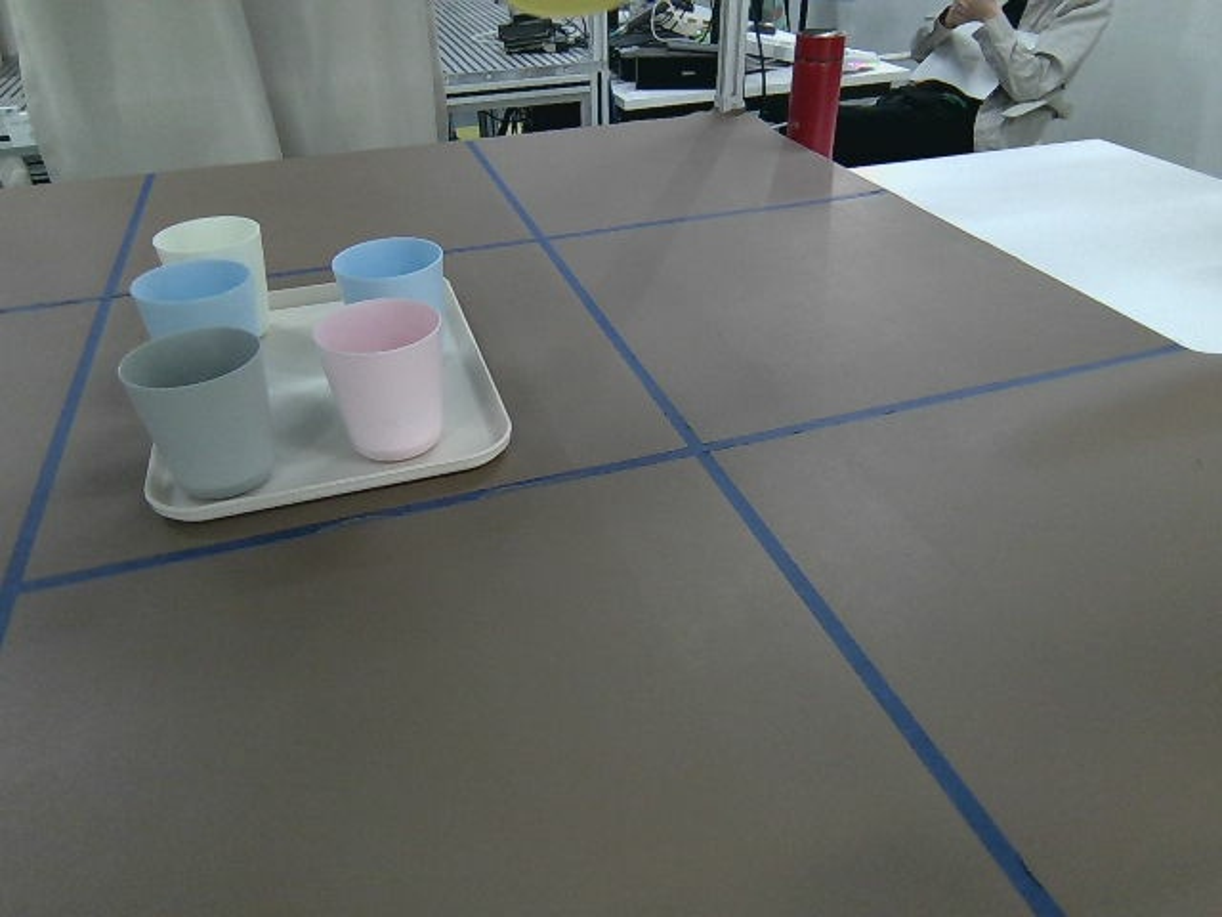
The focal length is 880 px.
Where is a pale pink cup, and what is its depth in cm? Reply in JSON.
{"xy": [384, 333], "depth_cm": 55.9}
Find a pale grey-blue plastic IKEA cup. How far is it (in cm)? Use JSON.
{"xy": [184, 409], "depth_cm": 48.1}
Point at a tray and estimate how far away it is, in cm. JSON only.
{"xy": [319, 467], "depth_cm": 55.4}
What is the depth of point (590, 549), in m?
0.488
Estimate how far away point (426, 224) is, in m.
0.925
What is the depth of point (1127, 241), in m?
1.119
